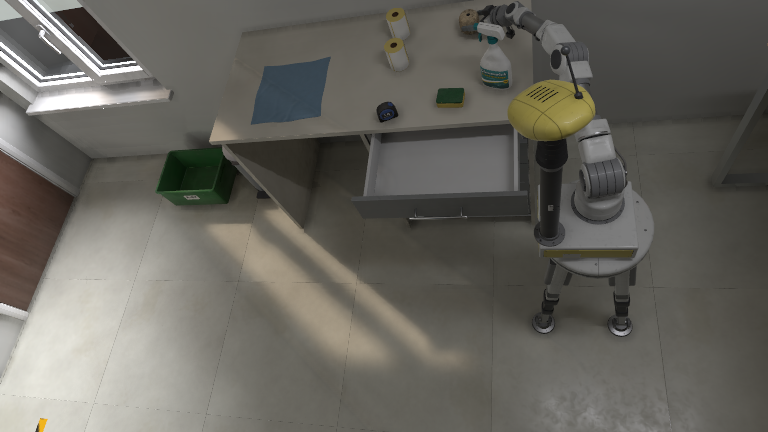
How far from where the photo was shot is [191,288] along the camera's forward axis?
2.887m

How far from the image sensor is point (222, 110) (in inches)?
85.07

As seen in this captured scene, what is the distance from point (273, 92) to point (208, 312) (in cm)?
131.3

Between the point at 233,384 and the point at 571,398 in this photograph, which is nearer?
the point at 571,398

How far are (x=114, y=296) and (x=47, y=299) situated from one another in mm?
484

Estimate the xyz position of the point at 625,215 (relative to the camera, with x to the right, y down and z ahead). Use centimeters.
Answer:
(70.3, -0.1, 151.1)

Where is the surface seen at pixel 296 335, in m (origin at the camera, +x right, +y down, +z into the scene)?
(-0.437, 0.597, 2.592)

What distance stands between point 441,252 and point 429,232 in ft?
0.428

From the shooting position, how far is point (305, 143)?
291.8 cm

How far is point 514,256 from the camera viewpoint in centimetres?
248.1

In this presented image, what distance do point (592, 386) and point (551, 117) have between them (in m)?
1.553

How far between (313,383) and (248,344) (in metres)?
0.423

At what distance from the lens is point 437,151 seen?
1.949 meters

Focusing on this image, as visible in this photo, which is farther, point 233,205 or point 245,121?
point 233,205

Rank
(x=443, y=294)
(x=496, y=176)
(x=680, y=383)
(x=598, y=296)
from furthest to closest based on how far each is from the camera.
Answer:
(x=443, y=294), (x=598, y=296), (x=680, y=383), (x=496, y=176)

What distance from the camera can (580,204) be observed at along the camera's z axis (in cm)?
150.1

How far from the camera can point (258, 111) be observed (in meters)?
2.101

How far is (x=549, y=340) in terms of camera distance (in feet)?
7.437

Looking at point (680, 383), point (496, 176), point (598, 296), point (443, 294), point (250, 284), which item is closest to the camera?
point (496, 176)

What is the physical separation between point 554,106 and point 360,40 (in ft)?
4.310

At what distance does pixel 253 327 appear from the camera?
8.777 ft

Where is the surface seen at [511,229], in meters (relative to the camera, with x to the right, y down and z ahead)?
(0.626, 0.066, 2.547)

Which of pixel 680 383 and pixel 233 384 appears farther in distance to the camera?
pixel 233 384
